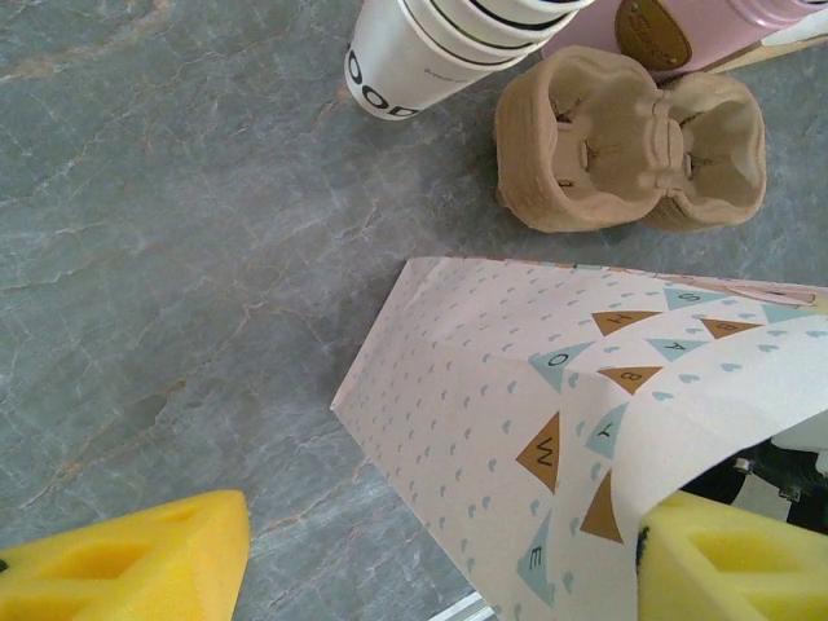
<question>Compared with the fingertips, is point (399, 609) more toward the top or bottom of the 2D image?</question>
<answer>Bottom</answer>
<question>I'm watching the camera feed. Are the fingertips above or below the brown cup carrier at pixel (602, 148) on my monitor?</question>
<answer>Below</answer>
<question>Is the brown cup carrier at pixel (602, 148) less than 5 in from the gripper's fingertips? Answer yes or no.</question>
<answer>No</answer>
